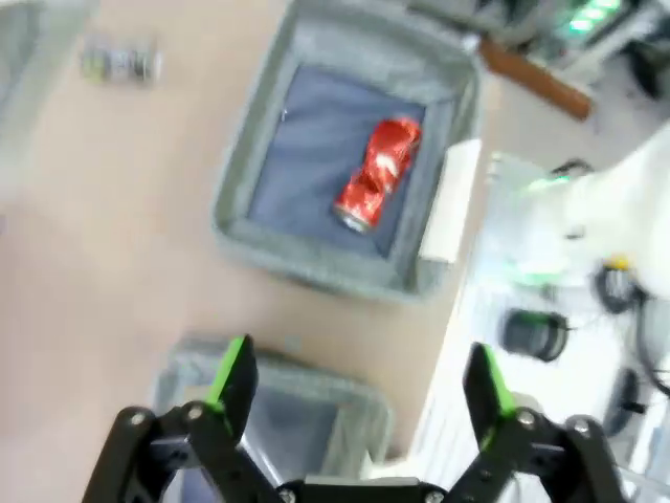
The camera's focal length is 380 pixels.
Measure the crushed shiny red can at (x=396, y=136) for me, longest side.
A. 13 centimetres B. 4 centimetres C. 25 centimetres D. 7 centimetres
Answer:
A. 13 centimetres
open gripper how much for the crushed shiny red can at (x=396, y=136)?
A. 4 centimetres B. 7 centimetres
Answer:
A. 4 centimetres
